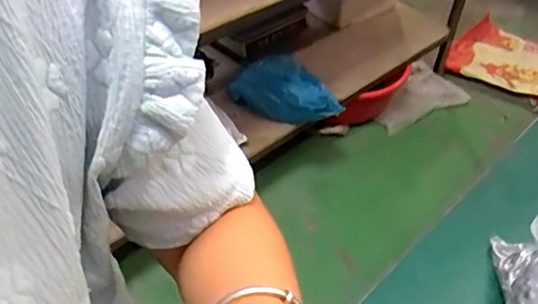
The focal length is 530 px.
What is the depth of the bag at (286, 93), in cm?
137.1
